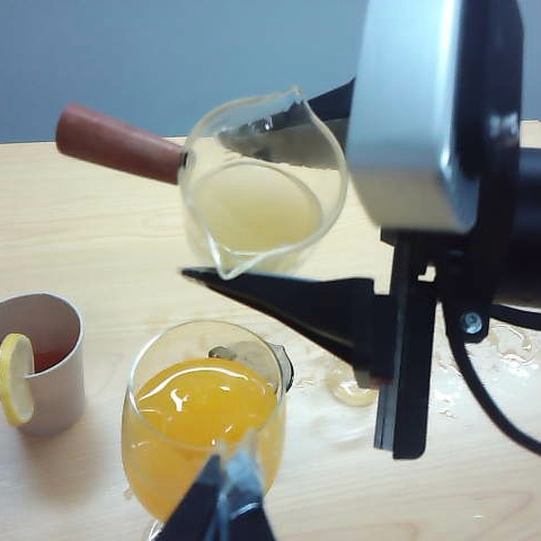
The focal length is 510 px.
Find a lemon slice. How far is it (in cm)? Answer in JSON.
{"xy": [12, 378], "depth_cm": 30.4}
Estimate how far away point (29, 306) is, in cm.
37.5
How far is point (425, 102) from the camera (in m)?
0.10
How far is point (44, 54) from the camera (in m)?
1.53
